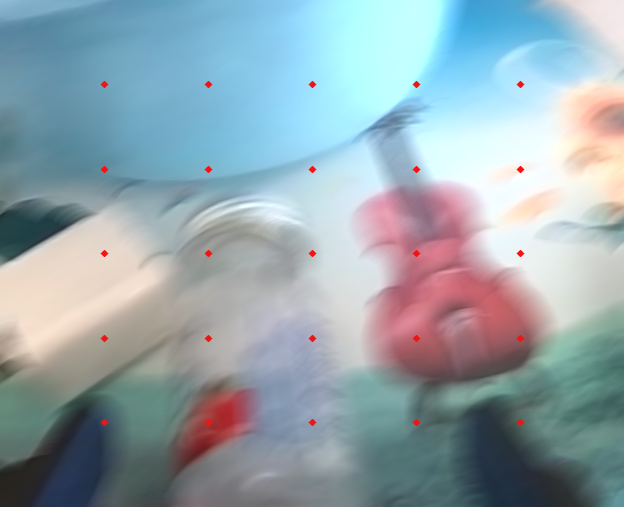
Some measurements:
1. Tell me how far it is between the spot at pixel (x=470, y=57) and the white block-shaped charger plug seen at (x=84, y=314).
About 203 millimetres.
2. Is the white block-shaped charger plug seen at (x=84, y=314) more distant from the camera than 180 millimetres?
Nope.
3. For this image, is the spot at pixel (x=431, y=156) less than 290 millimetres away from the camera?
Yep.
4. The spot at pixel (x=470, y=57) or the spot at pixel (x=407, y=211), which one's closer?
The spot at pixel (x=407, y=211).
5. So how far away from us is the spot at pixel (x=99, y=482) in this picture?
About 97 millimetres.
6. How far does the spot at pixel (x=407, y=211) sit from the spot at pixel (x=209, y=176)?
About 65 millimetres.
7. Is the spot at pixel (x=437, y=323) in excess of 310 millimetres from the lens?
Nope.
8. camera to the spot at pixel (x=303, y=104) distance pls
About 166 millimetres.
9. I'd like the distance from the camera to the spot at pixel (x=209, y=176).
About 187 millimetres.
